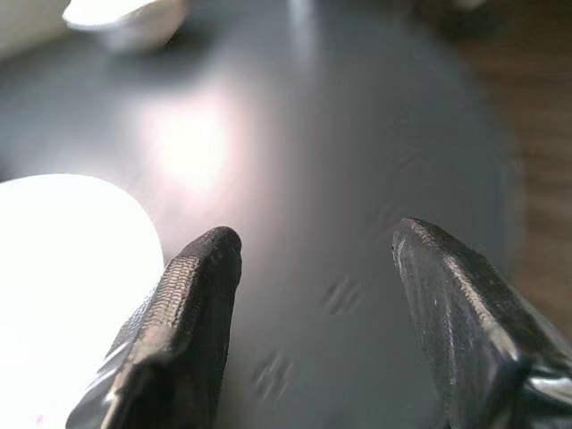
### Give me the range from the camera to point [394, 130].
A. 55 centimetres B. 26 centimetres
B. 26 centimetres

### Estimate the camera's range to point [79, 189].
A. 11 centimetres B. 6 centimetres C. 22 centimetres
C. 22 centimetres

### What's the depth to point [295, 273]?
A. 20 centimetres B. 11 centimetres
A. 20 centimetres

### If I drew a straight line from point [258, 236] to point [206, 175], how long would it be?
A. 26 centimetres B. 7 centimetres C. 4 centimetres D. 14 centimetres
B. 7 centimetres

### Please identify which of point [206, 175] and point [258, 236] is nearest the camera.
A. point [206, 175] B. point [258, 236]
B. point [258, 236]

